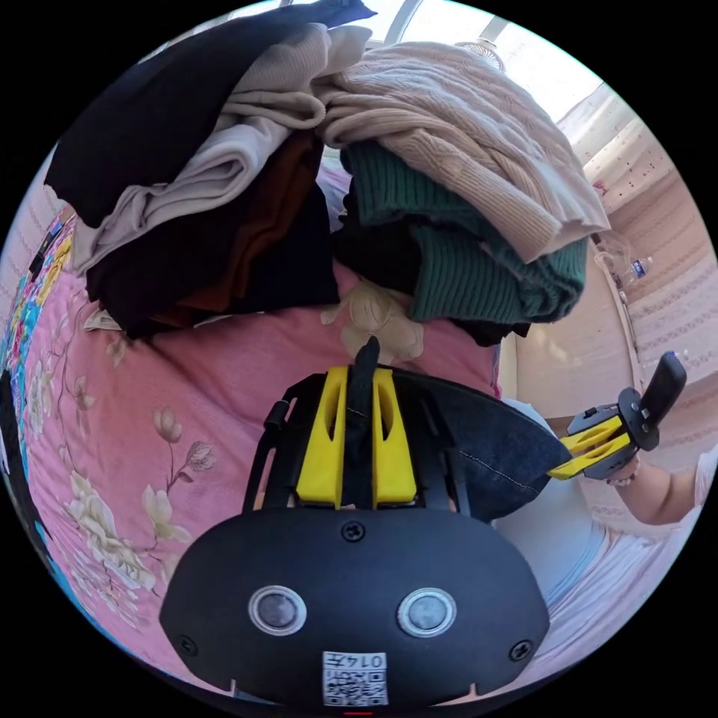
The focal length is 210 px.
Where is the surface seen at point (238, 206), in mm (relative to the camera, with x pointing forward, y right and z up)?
(97, -80, 102)

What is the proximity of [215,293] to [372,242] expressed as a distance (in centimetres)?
14.6

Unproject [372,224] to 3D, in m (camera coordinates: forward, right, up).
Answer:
(0.155, 0.007, 0.120)

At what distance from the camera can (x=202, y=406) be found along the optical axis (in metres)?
0.145

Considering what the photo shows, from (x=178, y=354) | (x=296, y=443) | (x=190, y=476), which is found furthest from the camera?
(x=178, y=354)

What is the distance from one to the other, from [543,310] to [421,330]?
0.526 feet

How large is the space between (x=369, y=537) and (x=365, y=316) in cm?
18.6

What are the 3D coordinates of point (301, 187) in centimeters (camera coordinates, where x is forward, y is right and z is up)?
(13.7, -5.3, 15.4)

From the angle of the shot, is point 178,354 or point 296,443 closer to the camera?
point 296,443

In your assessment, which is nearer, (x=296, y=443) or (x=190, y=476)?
(x=296, y=443)

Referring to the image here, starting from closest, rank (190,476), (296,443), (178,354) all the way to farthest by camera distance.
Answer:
(296,443), (190,476), (178,354)

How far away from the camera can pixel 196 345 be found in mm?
162

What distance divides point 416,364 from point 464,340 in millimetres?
79

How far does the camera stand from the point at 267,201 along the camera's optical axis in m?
0.121

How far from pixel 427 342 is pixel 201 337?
22.8cm

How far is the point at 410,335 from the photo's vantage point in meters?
0.211

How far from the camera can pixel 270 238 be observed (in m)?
0.144

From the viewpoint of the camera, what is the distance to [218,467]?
0.138 meters

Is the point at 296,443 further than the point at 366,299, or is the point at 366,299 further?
the point at 366,299

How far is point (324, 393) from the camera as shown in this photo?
0.098 m

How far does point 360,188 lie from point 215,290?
0.457 feet

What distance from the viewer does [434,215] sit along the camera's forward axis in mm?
130

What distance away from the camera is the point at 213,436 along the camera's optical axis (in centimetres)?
14.3
